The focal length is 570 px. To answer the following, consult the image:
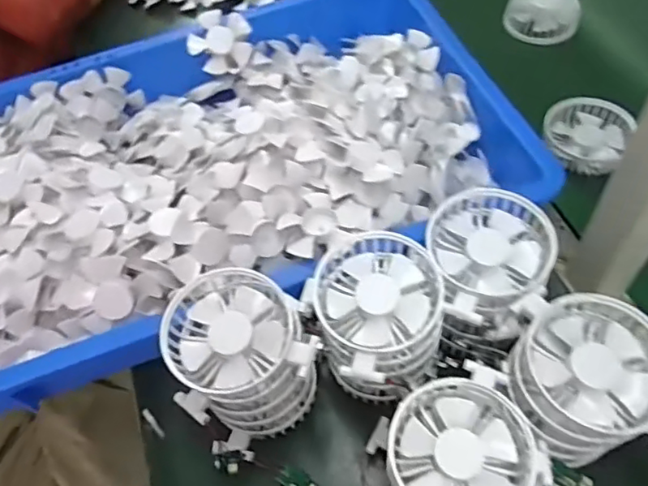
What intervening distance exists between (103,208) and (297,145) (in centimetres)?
18.1

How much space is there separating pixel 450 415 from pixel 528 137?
282mm

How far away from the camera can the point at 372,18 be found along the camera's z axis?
0.693m

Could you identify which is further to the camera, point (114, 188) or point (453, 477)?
point (114, 188)

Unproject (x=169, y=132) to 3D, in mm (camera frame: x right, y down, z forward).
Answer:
(-161, -114, 589)

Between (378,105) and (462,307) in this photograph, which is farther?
(378,105)

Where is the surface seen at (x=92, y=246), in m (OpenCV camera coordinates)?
(-0.197, 0.003, 0.480)

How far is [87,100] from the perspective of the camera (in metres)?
0.653

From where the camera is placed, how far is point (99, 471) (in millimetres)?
892

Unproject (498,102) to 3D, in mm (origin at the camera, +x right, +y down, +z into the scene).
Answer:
(171, -137, 559)

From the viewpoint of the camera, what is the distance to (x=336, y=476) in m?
0.446

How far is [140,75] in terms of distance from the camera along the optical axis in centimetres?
68.0

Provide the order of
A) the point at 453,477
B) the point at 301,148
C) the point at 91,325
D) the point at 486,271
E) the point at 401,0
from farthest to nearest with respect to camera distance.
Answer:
the point at 401,0, the point at 301,148, the point at 91,325, the point at 486,271, the point at 453,477

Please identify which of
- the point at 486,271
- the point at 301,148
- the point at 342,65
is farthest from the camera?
the point at 342,65

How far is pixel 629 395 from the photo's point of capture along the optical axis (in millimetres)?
370

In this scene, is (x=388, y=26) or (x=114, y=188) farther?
(x=388, y=26)

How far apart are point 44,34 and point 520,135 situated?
25.55 inches

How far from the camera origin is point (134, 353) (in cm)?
48.5

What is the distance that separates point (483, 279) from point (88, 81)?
1.637 ft

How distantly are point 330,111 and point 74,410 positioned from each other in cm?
66.1

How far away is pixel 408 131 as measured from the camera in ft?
1.784

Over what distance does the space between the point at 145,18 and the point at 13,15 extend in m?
0.171

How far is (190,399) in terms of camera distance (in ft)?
1.319
